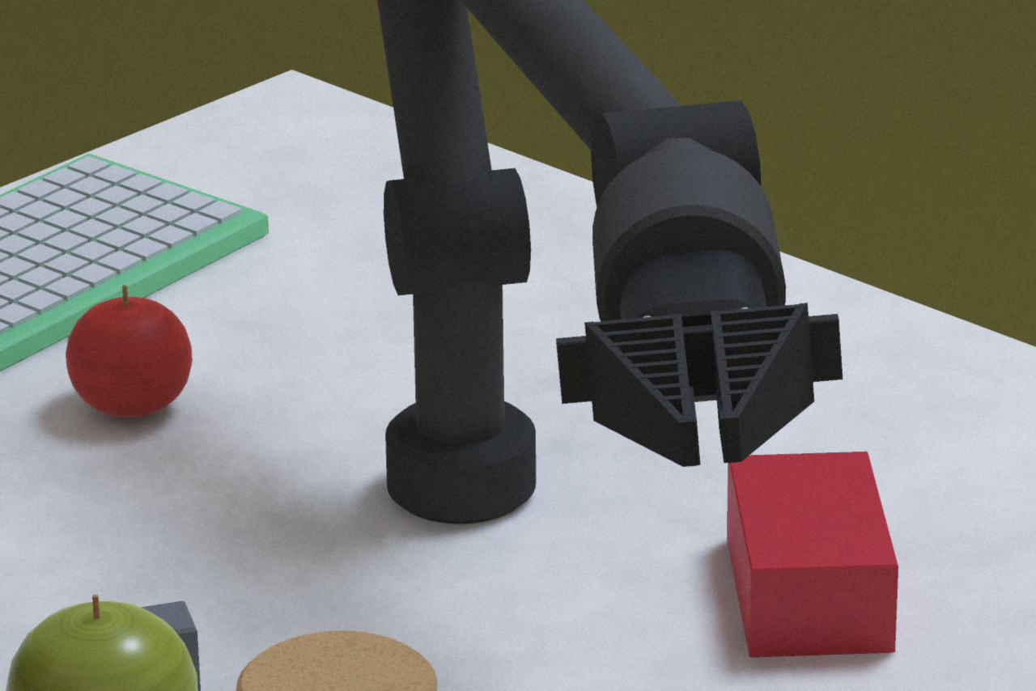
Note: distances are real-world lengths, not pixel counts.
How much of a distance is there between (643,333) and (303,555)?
17.16 inches

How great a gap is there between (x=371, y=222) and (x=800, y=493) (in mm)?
430

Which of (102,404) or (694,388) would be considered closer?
(694,388)

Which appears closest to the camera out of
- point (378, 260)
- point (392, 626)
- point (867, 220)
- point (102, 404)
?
point (392, 626)

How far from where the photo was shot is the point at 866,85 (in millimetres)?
4144

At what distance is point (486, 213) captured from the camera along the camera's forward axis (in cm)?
170.6

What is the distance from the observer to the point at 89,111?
161.60 inches

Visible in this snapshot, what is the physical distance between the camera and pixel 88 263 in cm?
197.2

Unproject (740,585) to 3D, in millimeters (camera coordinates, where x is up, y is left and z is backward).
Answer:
(-104, -97, -1687)

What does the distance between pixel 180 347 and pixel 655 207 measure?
482 millimetres

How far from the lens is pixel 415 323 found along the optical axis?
174.4 centimetres

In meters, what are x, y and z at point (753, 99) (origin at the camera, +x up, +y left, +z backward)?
(0.260, -0.249, -4.112)

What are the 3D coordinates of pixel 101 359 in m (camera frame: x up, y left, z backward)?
(-0.007, 0.196, -1.825)

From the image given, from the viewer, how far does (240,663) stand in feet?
5.433

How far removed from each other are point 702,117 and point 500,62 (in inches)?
105.94

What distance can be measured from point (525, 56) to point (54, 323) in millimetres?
398

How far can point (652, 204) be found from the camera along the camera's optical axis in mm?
1412

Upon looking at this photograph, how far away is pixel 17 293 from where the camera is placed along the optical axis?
1.941m

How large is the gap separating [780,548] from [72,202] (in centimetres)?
54.2

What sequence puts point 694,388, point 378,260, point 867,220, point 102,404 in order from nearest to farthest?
point 694,388 → point 102,404 → point 378,260 → point 867,220

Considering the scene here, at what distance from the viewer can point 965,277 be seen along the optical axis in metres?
3.723

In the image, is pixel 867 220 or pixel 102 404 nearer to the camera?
pixel 102 404

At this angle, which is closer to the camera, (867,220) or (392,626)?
(392,626)
